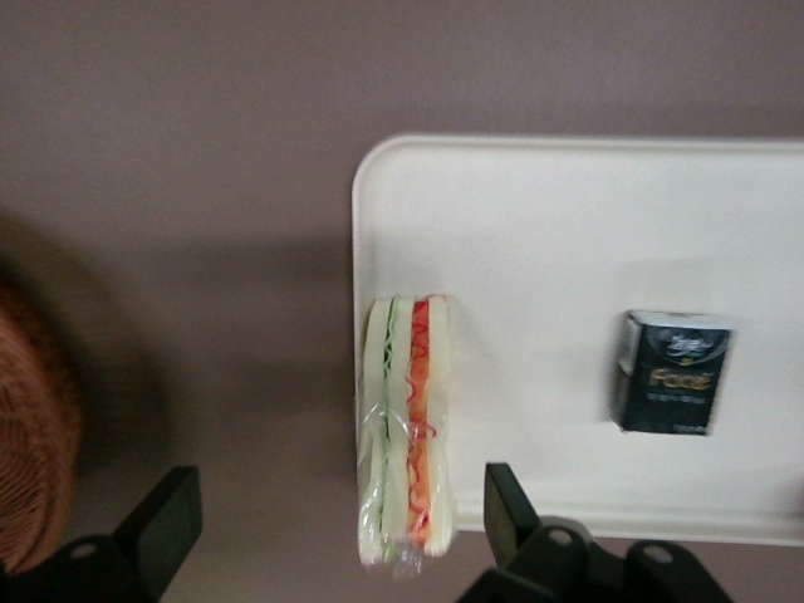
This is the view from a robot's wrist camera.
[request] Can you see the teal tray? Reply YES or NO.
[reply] NO.
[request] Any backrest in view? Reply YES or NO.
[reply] NO.
